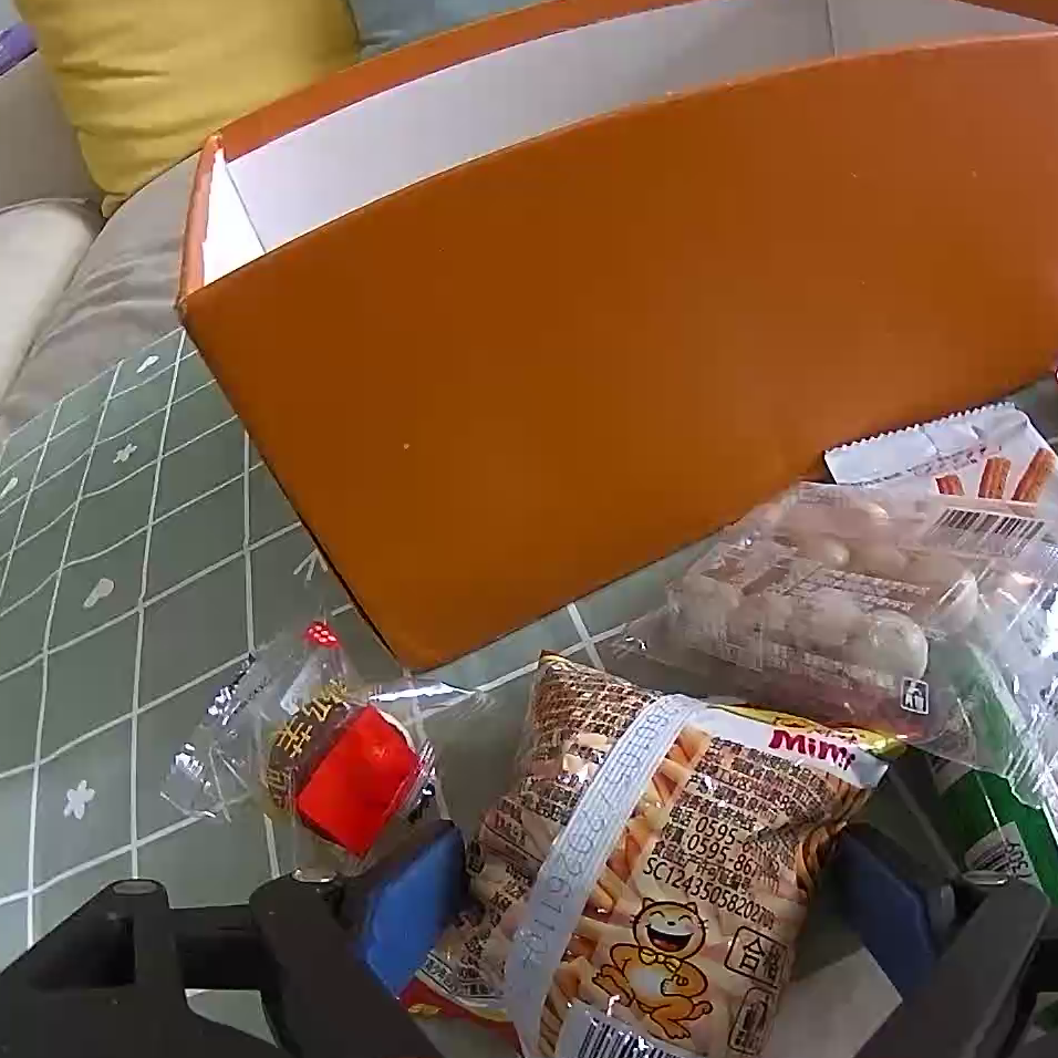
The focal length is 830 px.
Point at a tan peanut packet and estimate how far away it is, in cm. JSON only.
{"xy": [650, 852], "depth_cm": 12.3}
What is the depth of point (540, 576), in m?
0.20
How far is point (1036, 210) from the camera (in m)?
0.18
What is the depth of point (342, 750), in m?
0.16
